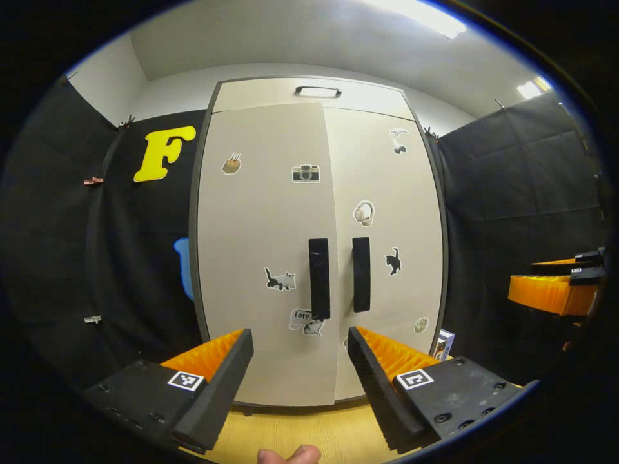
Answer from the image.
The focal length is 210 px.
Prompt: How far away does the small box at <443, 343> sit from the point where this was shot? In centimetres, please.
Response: 43.5 centimetres

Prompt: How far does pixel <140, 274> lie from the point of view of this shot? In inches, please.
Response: 25.0 inches

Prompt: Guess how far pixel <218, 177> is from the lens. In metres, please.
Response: 0.354 metres

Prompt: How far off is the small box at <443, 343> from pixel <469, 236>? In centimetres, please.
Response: 68.3 centimetres

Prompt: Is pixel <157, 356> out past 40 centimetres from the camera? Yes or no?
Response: yes

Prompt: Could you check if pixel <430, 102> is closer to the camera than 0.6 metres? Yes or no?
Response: no

